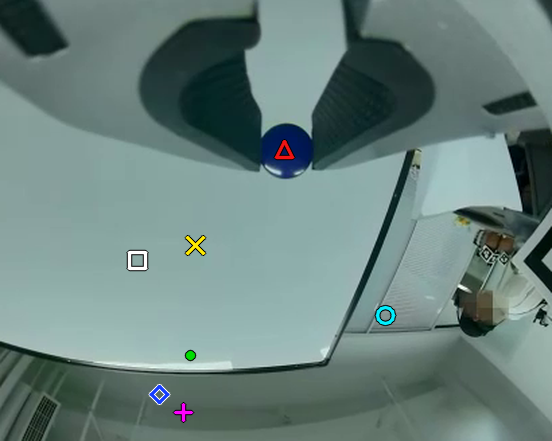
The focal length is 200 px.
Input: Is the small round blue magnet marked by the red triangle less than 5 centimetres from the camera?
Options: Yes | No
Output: No
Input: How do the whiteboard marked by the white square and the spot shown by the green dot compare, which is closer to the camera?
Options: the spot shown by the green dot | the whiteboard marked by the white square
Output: the whiteboard marked by the white square
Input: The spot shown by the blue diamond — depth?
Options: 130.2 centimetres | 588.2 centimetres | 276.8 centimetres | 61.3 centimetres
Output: 130.2 centimetres
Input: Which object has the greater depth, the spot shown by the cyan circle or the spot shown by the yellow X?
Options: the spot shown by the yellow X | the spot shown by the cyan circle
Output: the spot shown by the cyan circle
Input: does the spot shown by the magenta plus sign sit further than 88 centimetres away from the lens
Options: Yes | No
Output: Yes
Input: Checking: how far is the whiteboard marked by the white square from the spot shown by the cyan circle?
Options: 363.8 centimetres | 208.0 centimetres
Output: 208.0 centimetres
